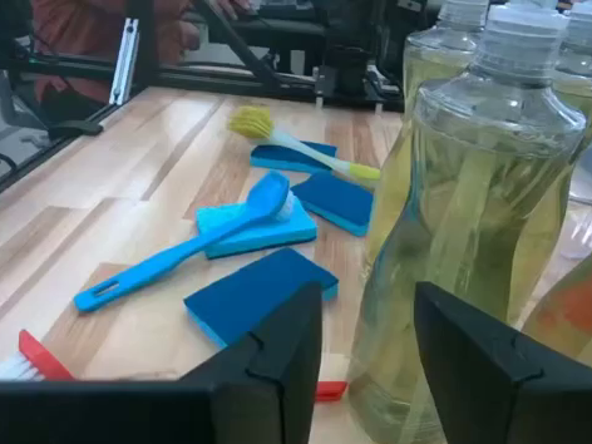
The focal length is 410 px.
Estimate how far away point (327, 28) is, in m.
0.69
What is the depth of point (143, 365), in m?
0.25
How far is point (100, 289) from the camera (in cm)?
28.6
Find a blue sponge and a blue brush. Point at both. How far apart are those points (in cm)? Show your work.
Blue sponge: at (233, 302), depth ≈ 29.1 cm
Blue brush: at (270, 200), depth ≈ 38.5 cm
Difference in the image plane ≈ 8.1 cm
Depth difference = 38.5 − 29.1 = 9.4 cm
Straight-line distance = √(difference in the image plane² + depth difference²) = √(8.1² + 9.4²) = 12.4 cm
